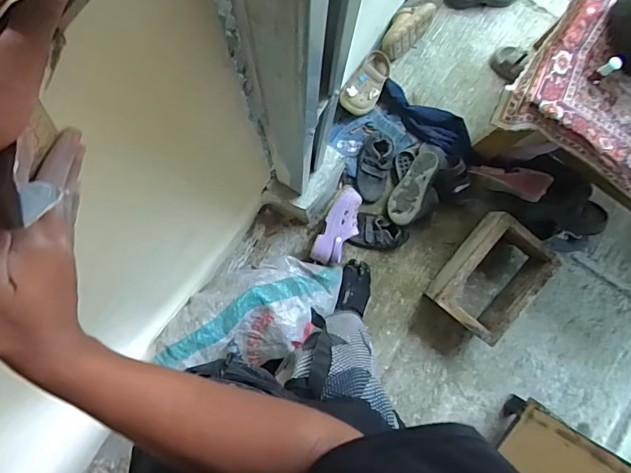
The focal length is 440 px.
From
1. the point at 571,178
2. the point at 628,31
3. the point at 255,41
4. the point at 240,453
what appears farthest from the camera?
the point at 571,178

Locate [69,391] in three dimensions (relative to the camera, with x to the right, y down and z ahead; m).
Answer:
(-0.158, 0.099, 0.282)

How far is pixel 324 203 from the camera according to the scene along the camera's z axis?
1.298 m

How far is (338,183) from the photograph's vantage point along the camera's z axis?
1310mm

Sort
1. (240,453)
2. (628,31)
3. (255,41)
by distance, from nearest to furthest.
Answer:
(240,453) < (255,41) < (628,31)

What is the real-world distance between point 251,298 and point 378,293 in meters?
0.418

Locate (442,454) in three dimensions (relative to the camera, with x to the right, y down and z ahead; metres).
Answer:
(0.075, 0.129, 0.259)

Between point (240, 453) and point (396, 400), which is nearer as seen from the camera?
point (240, 453)

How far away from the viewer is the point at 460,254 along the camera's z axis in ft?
4.151

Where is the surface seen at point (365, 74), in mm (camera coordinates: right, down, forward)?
(145, -470, 1274)

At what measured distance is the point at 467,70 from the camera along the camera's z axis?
1.428 meters

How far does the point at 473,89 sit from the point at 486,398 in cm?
96.6

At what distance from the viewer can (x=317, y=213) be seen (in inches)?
51.60

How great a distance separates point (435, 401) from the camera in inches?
51.20

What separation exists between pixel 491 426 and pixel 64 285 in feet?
4.437

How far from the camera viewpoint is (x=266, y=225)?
1321mm

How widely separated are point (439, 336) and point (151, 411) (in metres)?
1.142

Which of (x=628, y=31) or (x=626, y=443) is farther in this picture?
(x=626, y=443)

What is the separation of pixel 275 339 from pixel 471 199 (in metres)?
0.715

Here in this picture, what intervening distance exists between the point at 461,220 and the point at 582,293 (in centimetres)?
45.6

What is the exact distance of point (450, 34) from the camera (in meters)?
1.440

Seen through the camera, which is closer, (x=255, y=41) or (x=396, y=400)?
(x=255, y=41)

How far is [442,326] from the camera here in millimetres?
1302
